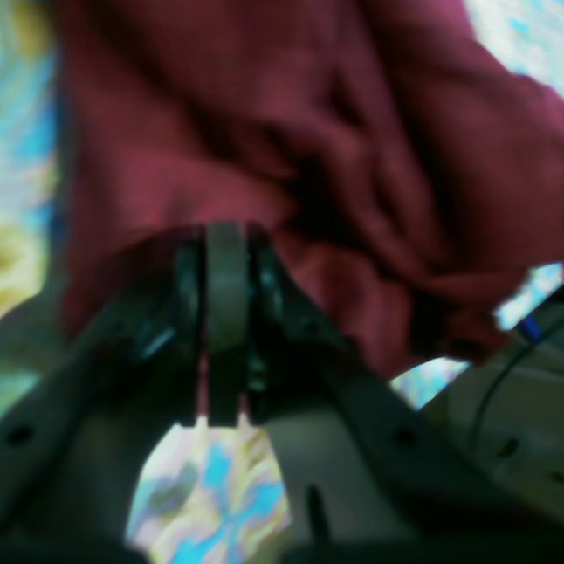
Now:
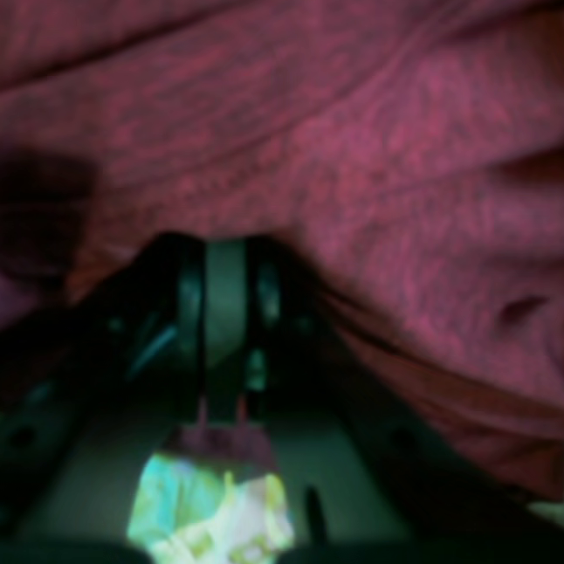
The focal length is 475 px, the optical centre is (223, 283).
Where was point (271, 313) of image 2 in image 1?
on the gripper
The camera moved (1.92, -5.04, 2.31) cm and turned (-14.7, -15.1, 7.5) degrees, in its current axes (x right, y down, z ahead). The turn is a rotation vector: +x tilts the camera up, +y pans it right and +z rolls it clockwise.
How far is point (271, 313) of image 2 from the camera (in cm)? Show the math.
Match in image 1: it moves with the camera, so can't triangulate
Depth ≈ 9.0 cm
